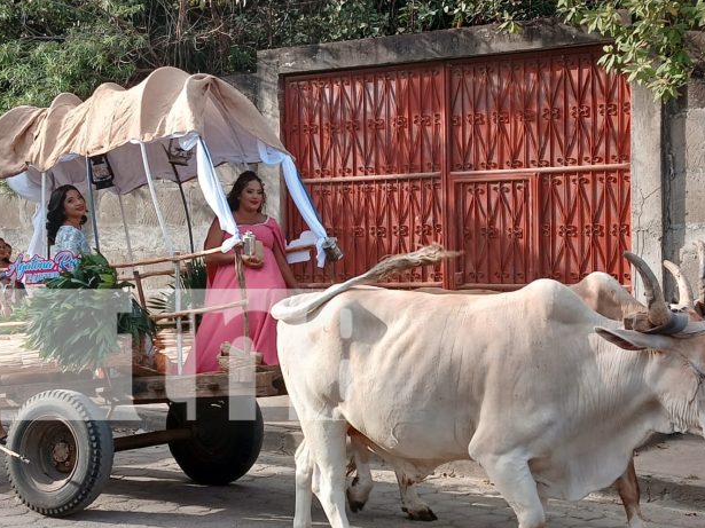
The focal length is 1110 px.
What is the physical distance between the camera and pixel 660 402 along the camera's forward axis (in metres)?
4.94

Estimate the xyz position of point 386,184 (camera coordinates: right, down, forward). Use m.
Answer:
(0.31, -0.72, 10.09)

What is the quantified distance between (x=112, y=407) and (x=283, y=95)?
181 inches

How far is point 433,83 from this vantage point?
9.75 m

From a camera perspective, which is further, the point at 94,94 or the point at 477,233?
the point at 477,233

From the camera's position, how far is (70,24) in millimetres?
11574

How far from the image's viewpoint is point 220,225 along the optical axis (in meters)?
6.85

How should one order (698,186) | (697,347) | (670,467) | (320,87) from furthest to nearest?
(320,87) > (698,186) > (670,467) > (697,347)

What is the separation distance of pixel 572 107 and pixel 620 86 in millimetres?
434

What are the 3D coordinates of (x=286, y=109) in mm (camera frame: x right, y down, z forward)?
(-631, -1469, 10524)

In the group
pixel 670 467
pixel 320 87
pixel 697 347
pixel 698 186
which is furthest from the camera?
pixel 320 87

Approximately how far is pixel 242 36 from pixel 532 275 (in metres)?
4.08

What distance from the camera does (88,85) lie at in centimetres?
1127

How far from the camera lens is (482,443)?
504 centimetres

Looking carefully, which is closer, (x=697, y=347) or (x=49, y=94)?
(x=697, y=347)

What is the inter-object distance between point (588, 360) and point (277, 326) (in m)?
1.72

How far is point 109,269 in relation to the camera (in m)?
6.70

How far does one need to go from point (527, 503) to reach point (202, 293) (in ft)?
10.6

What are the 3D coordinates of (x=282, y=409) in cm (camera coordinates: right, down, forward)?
(-59, 123, 934)

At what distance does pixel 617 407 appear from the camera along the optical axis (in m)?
5.02

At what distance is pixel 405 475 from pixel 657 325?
6.34ft

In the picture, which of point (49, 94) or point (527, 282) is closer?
point (527, 282)

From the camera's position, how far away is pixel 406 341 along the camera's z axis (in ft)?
17.7
